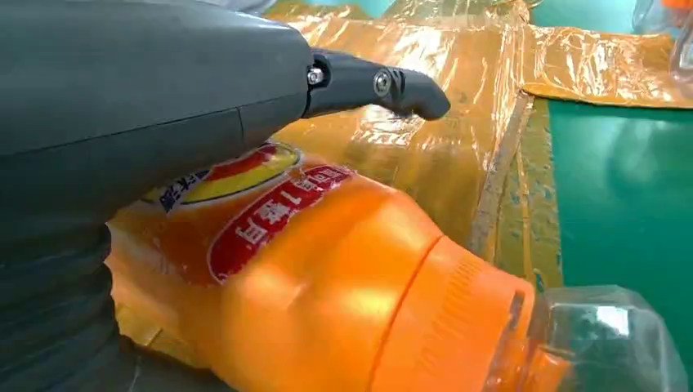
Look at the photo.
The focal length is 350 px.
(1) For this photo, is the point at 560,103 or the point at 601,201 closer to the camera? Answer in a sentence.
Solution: The closer one is the point at 601,201.
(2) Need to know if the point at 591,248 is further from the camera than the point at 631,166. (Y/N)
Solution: N
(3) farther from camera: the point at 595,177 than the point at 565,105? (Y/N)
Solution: N
